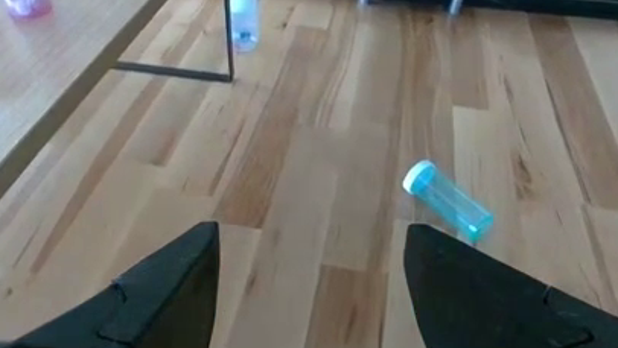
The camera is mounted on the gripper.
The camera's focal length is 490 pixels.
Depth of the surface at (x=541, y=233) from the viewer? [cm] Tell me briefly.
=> Looking through the camera, the surface at (x=541, y=233) is about 34.9 centimeters away.
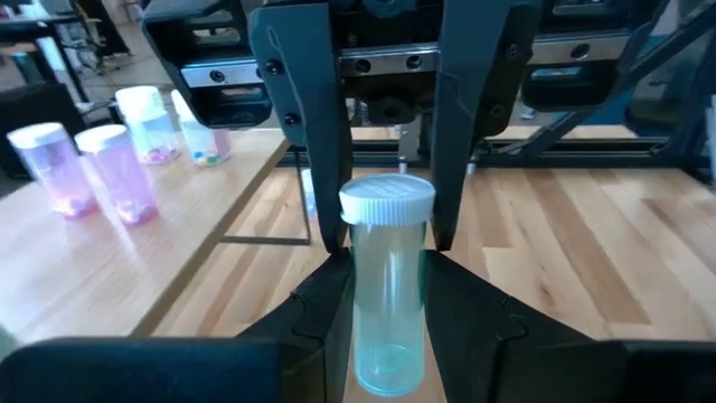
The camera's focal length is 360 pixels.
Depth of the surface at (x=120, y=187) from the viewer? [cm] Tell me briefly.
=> Looking through the camera, the surface at (x=120, y=187) is about 22.6 centimeters away.
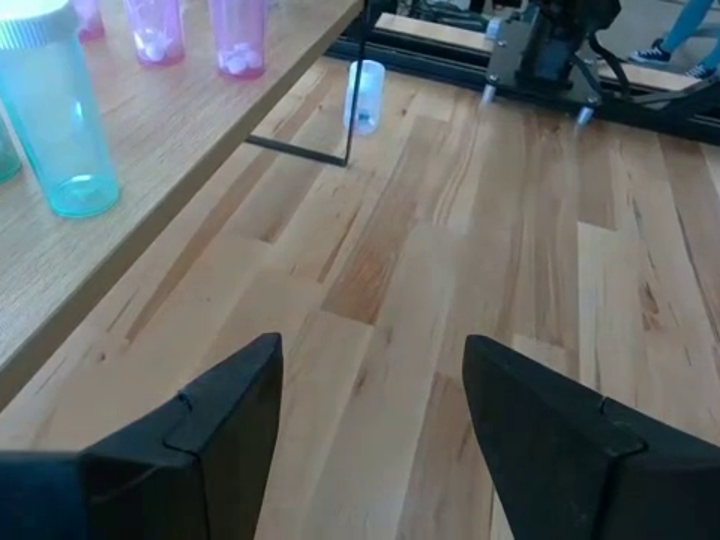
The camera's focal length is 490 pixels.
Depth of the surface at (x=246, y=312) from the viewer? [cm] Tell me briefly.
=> Looking through the camera, the surface at (x=246, y=312) is about 31.2 centimeters away.
